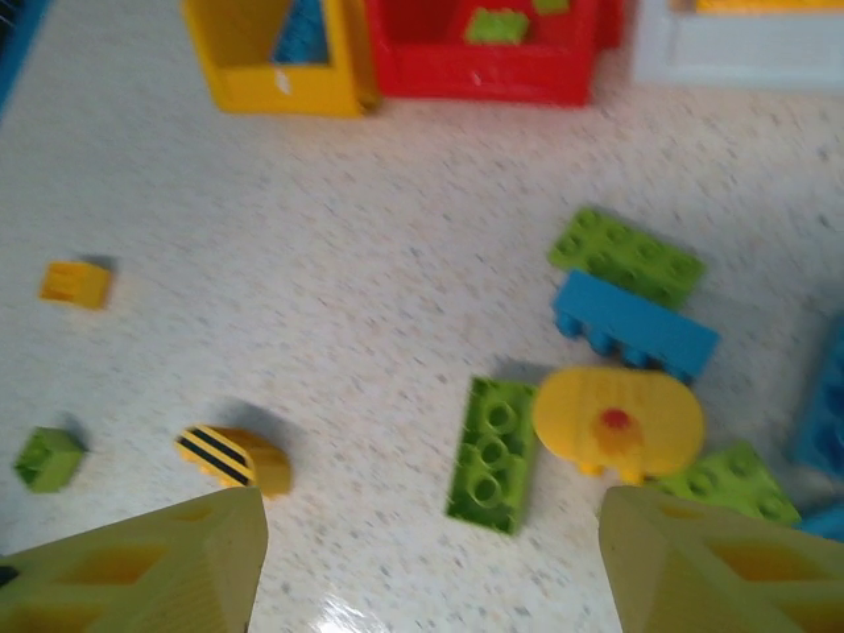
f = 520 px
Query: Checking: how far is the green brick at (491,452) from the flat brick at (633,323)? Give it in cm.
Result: 8.1 cm
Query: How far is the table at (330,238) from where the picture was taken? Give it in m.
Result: 0.319 m
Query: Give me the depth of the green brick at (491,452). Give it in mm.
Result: 226 mm
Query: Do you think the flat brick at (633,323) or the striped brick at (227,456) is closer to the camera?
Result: the flat brick
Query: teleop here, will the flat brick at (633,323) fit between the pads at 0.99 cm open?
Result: no
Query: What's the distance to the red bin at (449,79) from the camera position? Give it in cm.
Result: 26.9 cm
